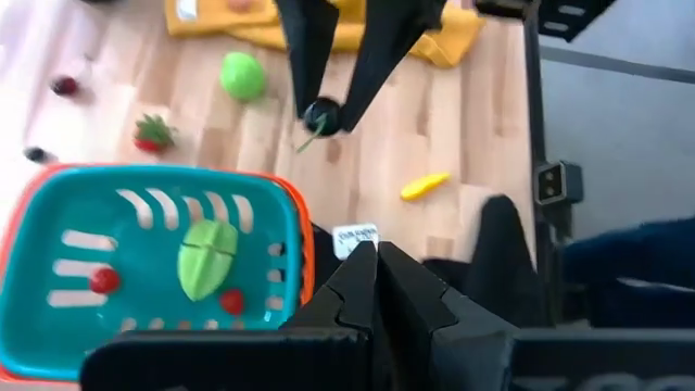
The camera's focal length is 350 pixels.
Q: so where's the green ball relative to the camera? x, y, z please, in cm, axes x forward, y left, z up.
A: (39.2, 11.7, 13.7)
